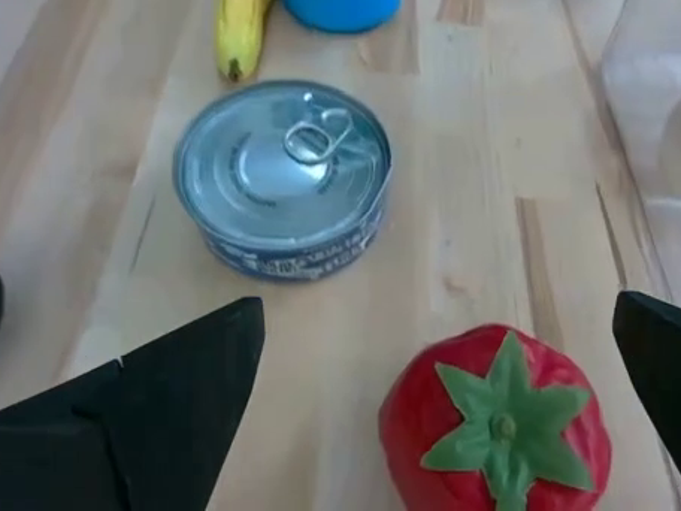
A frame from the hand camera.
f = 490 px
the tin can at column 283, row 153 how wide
It's about 0.082 meters across.
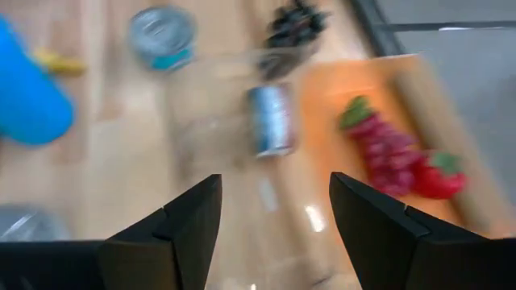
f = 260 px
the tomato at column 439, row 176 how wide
It's about 0.059 meters across.
